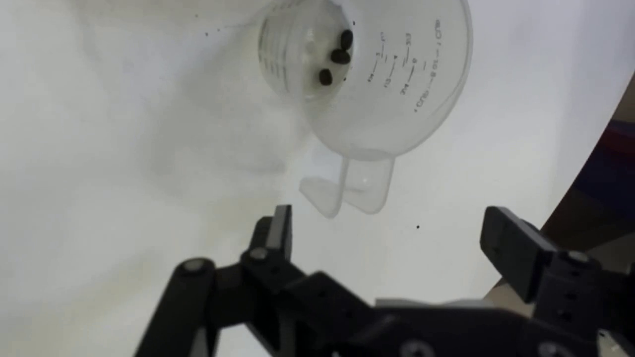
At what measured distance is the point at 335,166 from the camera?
0.26 metres

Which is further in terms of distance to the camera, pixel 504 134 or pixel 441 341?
pixel 504 134

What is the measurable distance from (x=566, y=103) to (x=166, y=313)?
0.37 meters

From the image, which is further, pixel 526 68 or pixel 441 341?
pixel 526 68

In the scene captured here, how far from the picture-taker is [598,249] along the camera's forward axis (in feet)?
6.06

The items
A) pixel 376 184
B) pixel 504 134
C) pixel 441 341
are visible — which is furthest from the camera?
pixel 504 134

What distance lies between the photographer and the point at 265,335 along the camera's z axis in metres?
0.11

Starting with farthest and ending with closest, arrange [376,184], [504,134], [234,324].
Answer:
[504,134] → [376,184] → [234,324]

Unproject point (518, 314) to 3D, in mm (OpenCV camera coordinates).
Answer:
(52, 35, 95)

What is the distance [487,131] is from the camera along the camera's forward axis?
11.98 inches

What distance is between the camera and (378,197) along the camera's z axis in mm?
280

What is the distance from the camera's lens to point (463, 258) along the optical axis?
1.163ft

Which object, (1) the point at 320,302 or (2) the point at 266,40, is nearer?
(1) the point at 320,302

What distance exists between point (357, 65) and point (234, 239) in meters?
0.14

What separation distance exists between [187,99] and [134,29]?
41mm

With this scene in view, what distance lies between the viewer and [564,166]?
363 mm

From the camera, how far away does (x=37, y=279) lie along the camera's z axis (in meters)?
0.20

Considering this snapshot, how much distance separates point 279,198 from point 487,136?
0.610ft

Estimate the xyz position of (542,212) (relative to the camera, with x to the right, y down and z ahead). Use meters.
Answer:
(0.233, 0.035, 0.378)

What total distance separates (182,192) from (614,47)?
387mm

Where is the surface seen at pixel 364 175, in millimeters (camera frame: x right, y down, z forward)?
(34, -3, 265)

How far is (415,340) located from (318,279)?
31 millimetres

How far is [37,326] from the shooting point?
0.21 metres
